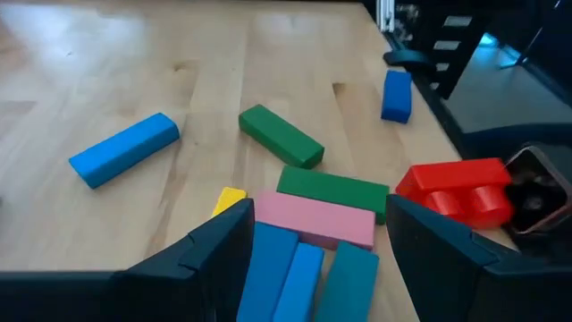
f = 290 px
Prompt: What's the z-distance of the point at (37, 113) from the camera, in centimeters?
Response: 25.4 cm

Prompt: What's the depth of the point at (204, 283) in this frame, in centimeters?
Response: 6.2 cm

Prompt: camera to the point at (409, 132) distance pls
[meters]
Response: 0.257 m

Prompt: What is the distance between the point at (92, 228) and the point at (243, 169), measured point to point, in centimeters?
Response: 10.4 cm

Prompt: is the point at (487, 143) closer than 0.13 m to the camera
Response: no

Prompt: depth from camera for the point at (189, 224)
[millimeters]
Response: 185 mm

